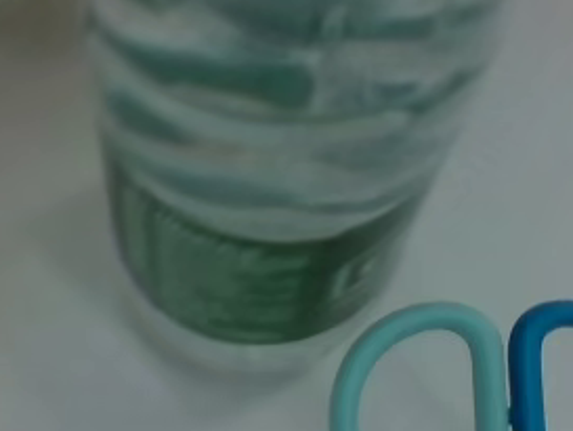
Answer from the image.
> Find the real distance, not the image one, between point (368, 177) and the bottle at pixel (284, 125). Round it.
Close to 2 centimetres.
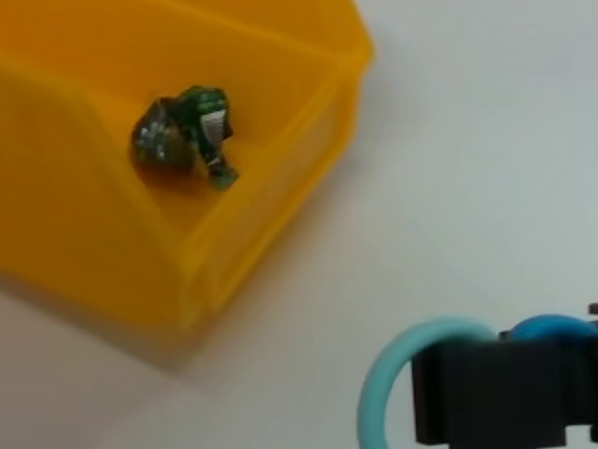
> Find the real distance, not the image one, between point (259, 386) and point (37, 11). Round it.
Close to 21 centimetres.
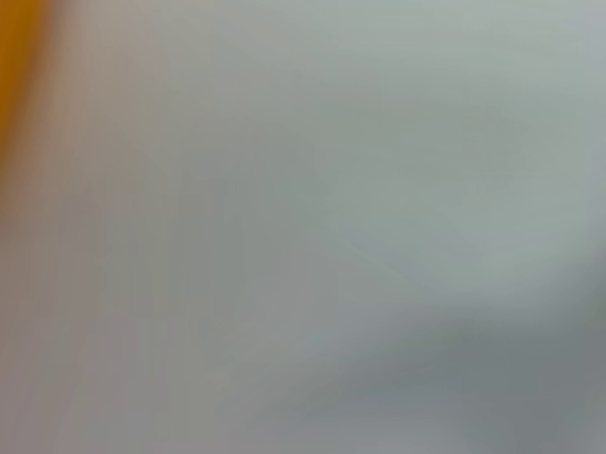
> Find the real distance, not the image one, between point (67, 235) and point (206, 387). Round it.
Close to 8 centimetres.
